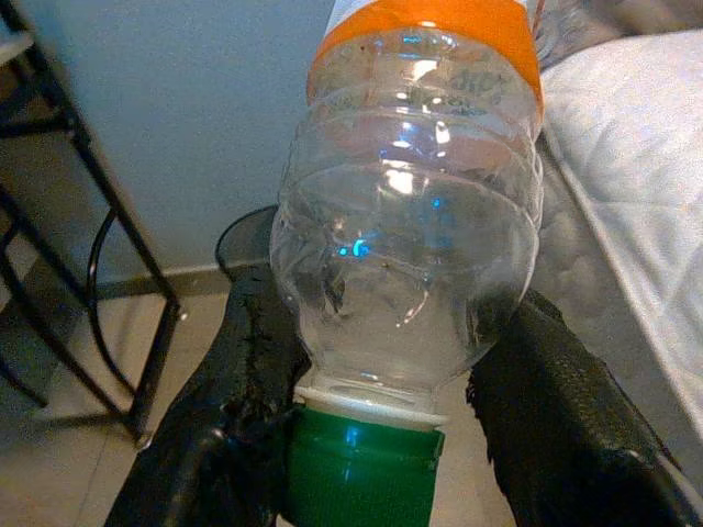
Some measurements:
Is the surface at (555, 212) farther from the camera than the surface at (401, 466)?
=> Yes
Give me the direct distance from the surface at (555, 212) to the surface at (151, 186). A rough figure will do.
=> 798 millimeters
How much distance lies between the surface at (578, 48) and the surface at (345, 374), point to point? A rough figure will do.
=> 656 millimeters
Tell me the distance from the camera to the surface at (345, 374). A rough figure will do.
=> 69 millimeters
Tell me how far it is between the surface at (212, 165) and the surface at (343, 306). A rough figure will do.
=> 910 millimeters
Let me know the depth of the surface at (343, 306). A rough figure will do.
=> 70 millimeters
